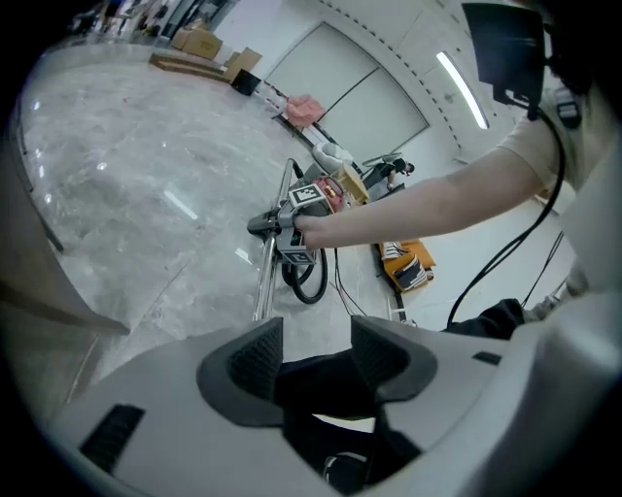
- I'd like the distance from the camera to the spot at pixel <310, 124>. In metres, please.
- About 2.661 metres.
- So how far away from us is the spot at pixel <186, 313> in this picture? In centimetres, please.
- About 39.8 centimetres.
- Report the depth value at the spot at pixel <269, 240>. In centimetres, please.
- About 30.0 centimetres.
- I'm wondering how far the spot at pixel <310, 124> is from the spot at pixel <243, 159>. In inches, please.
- About 101.1 inches.
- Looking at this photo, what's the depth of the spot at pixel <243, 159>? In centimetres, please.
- About 106.3 centimetres.
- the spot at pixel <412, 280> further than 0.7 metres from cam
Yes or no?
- Yes.
